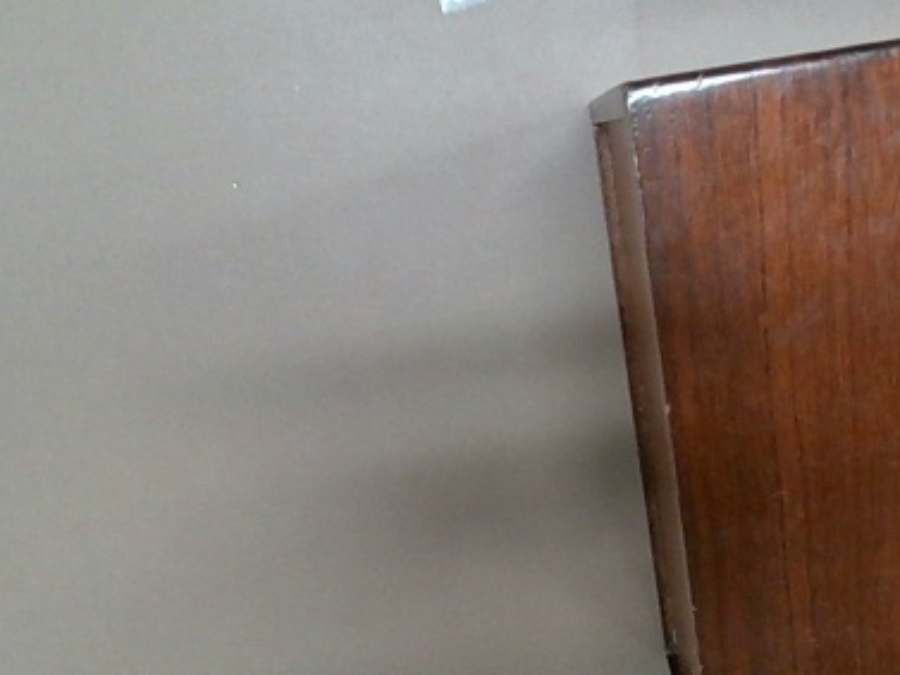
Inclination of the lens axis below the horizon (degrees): 77
